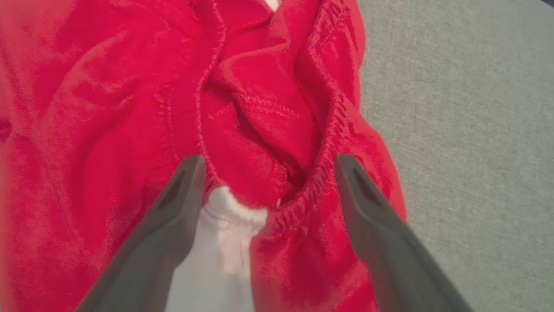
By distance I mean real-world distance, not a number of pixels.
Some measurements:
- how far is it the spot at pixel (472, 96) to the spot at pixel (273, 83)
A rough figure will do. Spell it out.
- One hundred forty-three millimetres.
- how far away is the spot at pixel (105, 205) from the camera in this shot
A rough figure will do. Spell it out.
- One hundred nineteen millimetres.
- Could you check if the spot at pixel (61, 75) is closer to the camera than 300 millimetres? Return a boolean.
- True
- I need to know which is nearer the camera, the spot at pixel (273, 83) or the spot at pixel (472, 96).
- The spot at pixel (273, 83).
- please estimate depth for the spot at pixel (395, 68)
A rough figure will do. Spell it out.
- One hundred ninety-four millimetres.
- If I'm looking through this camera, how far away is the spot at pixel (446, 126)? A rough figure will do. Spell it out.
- One hundred ninety-two millimetres.
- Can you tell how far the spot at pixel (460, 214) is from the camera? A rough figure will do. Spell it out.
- One hundred eighty millimetres.
